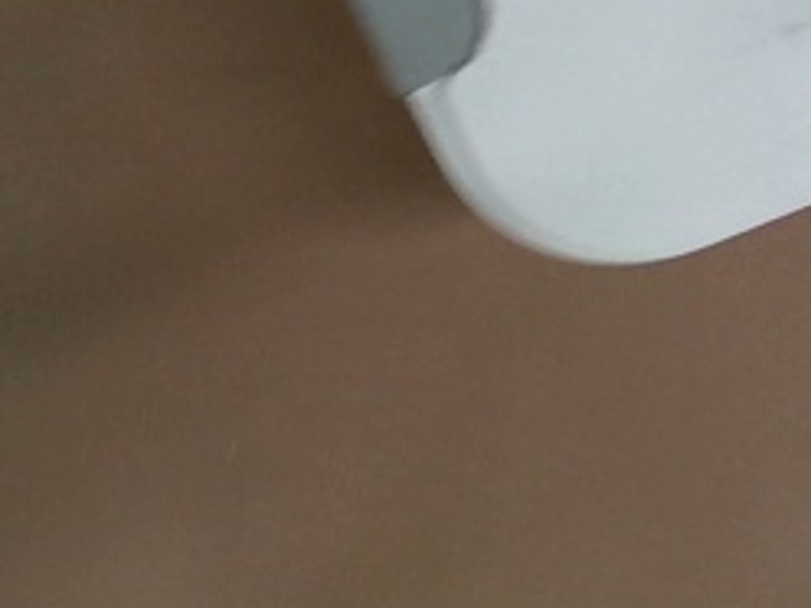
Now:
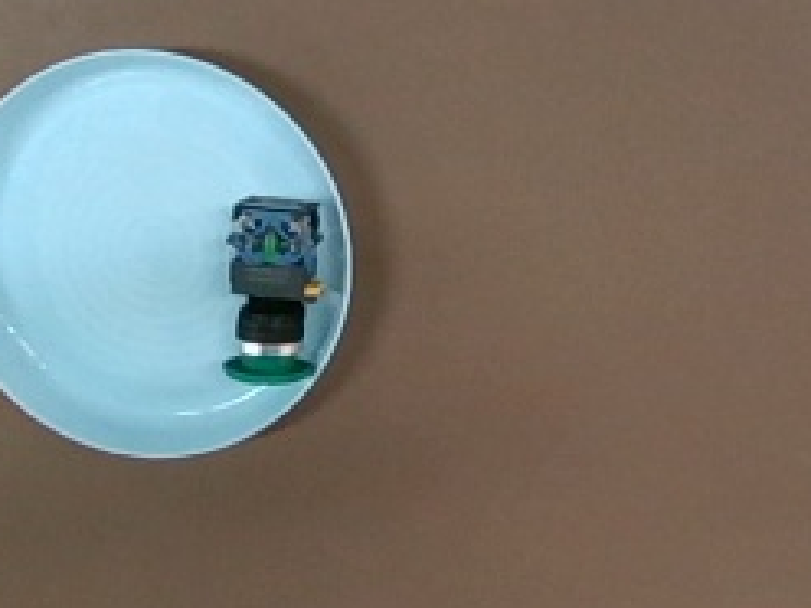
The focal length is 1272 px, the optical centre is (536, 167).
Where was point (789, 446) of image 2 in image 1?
[119, 275]
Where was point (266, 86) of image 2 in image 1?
out of view
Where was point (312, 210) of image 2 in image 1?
out of view
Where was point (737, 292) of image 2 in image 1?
out of view
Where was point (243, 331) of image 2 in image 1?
out of view
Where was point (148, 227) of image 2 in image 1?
out of view
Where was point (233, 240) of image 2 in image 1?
out of view
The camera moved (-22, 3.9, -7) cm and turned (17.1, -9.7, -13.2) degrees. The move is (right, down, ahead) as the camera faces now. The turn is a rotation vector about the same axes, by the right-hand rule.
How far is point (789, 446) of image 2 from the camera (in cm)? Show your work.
Match in image 1: (119, 275)
Lens distortion: small
Without the rotation = (119, 275) rotated by (-17.1, 9.7, 13.2) degrees = (271, 585)
Parallax in x = 271 - 789 = -518 px
Pixels from centre = 271 - 536 = -265 px
Depth = (focal length * move right - pixels from centre * move ahead) / parallax = (1272 * (-22) - (-265) * (-7)) / (-518) = (-27984 - 1855) / (-518) = -29839 / (-518) = 57.6 cm
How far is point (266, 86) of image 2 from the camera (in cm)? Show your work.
Match in image 1: out of view, so can't triangulate
Depth by eye: about 56.1 cm
